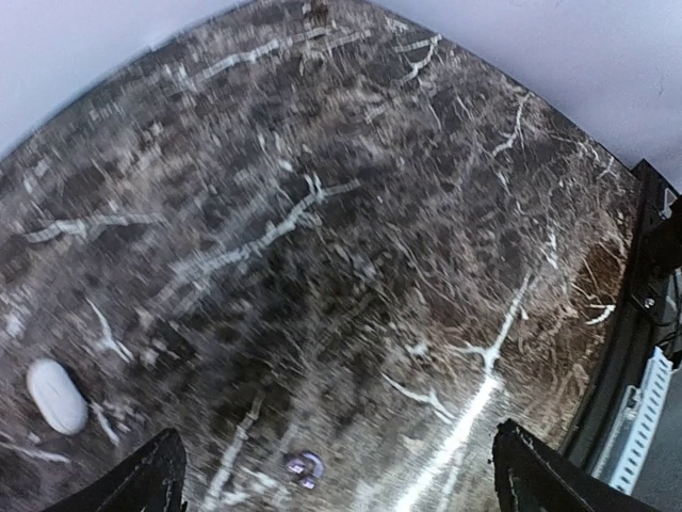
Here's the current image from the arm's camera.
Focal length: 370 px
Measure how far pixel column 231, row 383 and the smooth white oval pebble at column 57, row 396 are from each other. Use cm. 15 cm
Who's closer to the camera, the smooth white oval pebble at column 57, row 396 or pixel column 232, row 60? the smooth white oval pebble at column 57, row 396
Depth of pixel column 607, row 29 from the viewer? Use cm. 37 cm
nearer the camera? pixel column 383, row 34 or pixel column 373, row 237 pixel column 373, row 237
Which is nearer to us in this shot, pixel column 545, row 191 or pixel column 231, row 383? pixel column 231, row 383
